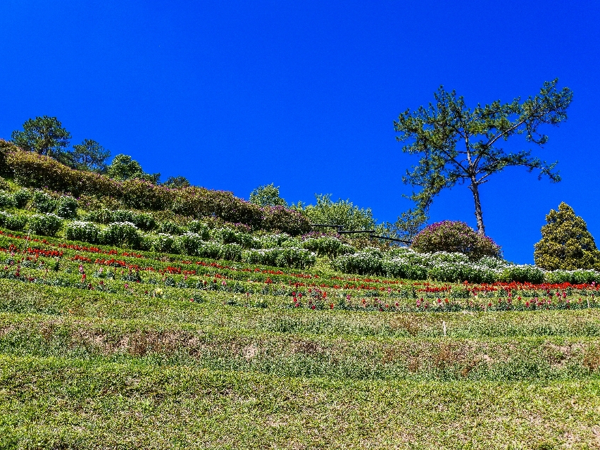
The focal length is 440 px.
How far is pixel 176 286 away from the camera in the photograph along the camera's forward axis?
43.7 feet

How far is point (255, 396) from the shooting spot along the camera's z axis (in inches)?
284

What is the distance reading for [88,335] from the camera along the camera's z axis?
28.7 feet

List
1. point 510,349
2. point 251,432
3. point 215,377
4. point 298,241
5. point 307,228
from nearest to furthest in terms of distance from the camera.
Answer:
point 251,432
point 215,377
point 510,349
point 298,241
point 307,228

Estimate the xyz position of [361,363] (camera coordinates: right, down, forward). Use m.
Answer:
(1.19, 2.68, 8.49)

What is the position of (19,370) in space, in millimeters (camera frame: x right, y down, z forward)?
(-4564, 2361, 7224)

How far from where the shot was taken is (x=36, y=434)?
5.86 meters

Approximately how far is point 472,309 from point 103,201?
21779 millimetres

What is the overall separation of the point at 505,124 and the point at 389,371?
33667mm

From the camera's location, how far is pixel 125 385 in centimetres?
720

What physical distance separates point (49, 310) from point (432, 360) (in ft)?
27.8

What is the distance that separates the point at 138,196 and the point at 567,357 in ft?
81.3

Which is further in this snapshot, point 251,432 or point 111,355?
point 111,355

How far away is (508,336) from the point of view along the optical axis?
33.3 ft

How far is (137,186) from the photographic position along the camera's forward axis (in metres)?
27.6

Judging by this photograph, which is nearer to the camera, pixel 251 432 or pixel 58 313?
pixel 251 432

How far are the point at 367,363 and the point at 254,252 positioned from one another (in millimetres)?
11567

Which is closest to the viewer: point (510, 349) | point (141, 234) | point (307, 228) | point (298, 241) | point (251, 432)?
point (251, 432)

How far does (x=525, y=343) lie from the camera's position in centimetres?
938

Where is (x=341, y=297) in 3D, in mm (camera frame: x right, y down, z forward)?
(1268, 2193, 13307)

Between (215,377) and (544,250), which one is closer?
(215,377)

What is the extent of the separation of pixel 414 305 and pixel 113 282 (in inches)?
345

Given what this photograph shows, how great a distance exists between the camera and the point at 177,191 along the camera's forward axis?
28388mm
